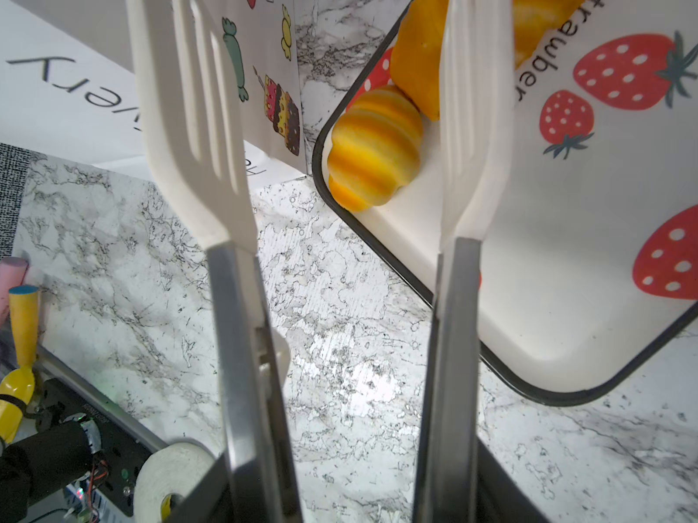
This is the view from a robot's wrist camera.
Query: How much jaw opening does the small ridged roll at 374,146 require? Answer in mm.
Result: approximately 83 mm
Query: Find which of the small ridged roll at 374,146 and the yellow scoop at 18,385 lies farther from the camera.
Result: the yellow scoop
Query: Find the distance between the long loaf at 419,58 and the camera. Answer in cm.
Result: approximately 19.5 cm
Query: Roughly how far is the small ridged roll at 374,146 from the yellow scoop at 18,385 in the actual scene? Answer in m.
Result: approximately 0.557 m
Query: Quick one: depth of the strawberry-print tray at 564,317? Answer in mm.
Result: approximately 199 mm
